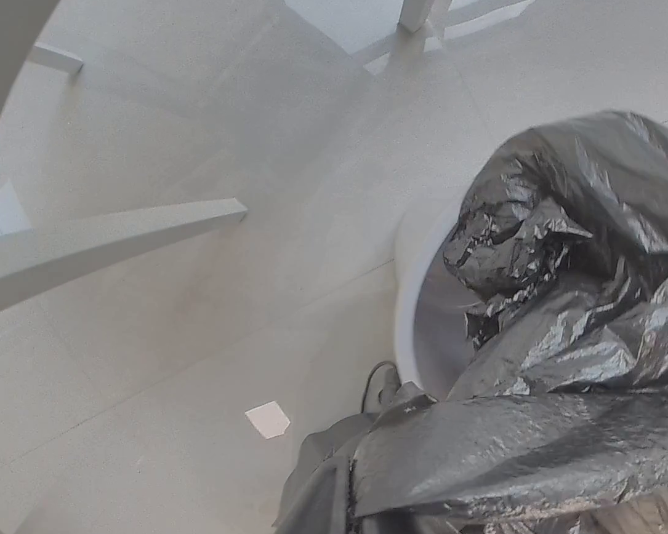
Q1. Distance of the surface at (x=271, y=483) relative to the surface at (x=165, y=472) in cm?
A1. 24.6 cm

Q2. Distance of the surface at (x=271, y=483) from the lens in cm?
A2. 53.9 cm

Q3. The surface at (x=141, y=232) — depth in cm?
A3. 20.1 cm

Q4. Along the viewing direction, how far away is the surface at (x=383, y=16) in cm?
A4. 34.7 cm

